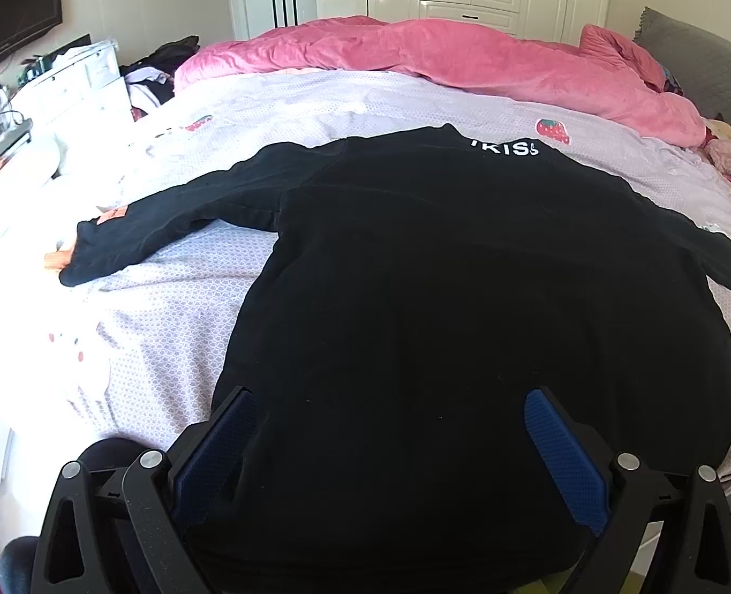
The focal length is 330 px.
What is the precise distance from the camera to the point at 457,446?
15.2 cm

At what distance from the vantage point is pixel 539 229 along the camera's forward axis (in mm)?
252

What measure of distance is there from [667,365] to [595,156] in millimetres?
361

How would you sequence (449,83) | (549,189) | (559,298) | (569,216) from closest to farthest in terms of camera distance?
(559,298) → (569,216) → (549,189) → (449,83)

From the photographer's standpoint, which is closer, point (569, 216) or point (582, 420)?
point (582, 420)

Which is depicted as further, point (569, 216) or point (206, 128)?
point (206, 128)

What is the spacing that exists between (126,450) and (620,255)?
0.420 m

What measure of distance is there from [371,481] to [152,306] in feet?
0.654

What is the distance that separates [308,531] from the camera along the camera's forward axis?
0.428 feet

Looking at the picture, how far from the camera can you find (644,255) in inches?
8.96

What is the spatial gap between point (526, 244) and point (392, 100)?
37.2 cm

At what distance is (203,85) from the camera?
69.7cm

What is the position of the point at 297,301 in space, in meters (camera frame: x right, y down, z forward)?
(-0.041, 0.003, 0.198)

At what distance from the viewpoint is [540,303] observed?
0.656 ft

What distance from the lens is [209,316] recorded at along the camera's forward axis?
8.32 inches

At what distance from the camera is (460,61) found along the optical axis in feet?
1.669

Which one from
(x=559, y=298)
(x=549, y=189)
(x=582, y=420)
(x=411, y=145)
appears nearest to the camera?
(x=582, y=420)

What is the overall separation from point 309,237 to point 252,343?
0.086 metres

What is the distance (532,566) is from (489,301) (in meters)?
0.163

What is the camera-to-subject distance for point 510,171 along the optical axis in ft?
1.042

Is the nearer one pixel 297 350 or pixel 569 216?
pixel 297 350

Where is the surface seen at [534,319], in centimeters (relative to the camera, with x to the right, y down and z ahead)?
(10.8, 1.4, 19.2)

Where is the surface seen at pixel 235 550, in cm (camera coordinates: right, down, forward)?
(-7.0, 12.9, 12.2)
